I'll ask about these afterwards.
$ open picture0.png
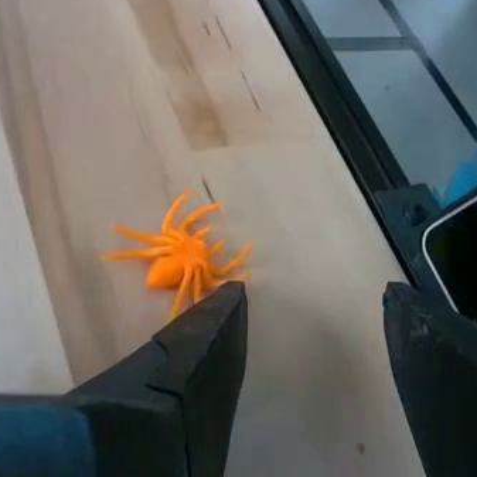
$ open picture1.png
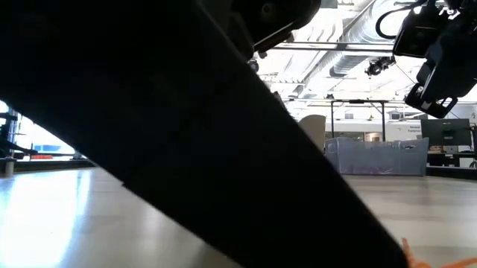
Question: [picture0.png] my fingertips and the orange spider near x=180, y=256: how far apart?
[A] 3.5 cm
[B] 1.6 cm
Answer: [A]

